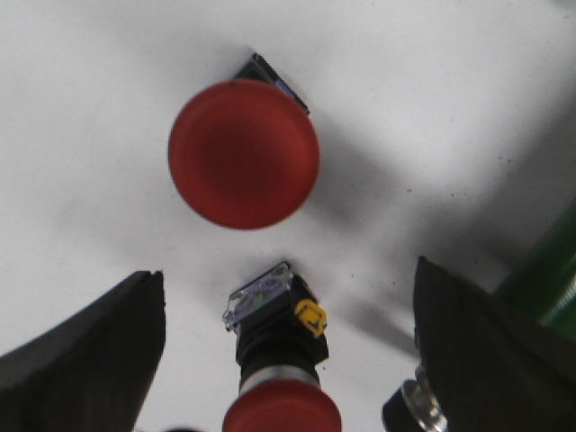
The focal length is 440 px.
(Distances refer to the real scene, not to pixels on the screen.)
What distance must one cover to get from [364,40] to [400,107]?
3.1cm

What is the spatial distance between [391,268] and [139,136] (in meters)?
0.128

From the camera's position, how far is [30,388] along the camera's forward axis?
0.206 ft

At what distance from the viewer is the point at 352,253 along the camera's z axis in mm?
206

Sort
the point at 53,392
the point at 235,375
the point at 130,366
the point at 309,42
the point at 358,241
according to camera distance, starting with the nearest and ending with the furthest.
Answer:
1. the point at 53,392
2. the point at 130,366
3. the point at 309,42
4. the point at 358,241
5. the point at 235,375

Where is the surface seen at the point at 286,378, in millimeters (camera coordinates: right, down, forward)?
(-1, 59, 144)

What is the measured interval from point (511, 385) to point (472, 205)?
135mm

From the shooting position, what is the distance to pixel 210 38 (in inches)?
6.77

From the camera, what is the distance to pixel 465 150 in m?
0.192

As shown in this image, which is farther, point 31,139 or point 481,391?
point 31,139

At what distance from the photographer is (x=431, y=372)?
107 mm

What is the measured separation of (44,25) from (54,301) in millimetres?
119

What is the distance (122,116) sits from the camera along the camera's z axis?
7.05 inches

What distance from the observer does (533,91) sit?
186mm

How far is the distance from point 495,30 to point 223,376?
0.657 feet

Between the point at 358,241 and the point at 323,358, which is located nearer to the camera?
the point at 323,358

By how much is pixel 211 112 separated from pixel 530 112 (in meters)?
0.147

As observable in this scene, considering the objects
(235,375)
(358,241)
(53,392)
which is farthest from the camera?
(235,375)

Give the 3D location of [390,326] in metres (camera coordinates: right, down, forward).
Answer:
(0.050, 0.065, 0.220)

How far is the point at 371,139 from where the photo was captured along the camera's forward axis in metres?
0.189

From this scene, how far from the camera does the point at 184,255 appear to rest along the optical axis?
201 mm

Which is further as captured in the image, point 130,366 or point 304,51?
point 304,51

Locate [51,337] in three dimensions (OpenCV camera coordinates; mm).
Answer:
(-41, 25, 78)
